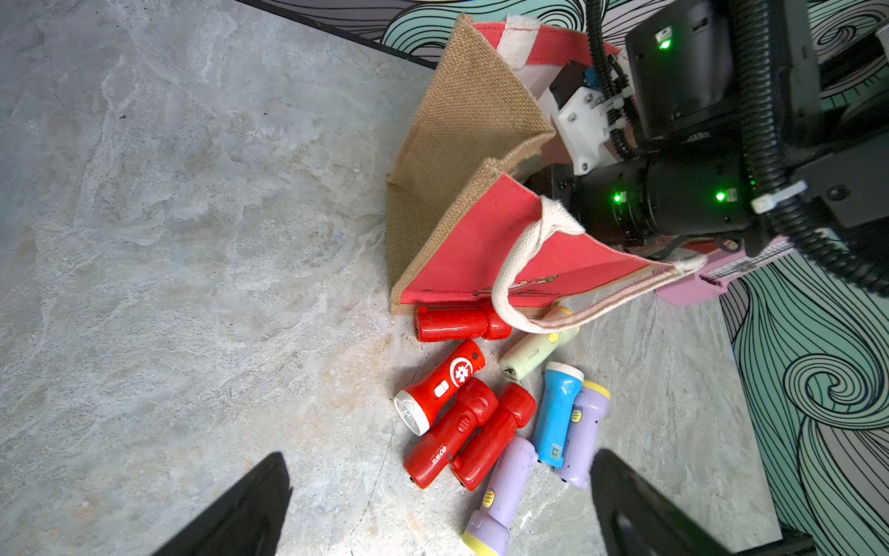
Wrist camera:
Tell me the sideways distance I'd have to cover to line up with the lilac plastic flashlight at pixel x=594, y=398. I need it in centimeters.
Just about 20.4 centimeters right.

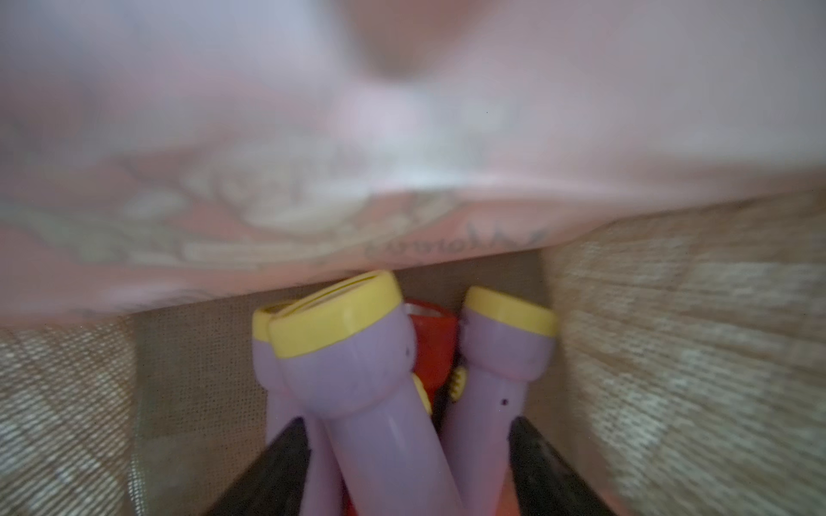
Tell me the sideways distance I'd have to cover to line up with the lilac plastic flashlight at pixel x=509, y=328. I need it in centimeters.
Just about 4.7 centimeters right.

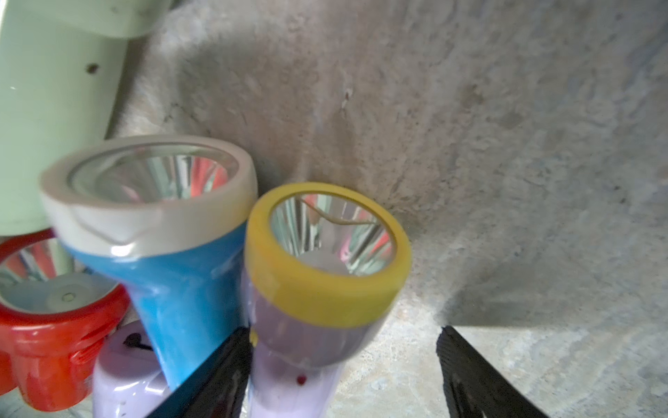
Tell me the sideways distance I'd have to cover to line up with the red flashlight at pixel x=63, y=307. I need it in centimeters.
Just about 12.0 centimeters left.

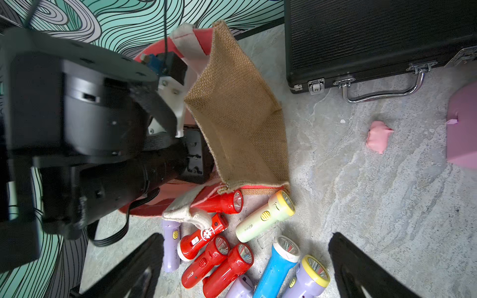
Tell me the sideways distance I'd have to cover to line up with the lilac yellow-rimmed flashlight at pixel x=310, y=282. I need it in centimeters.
Just about 10.5 centimeters right.

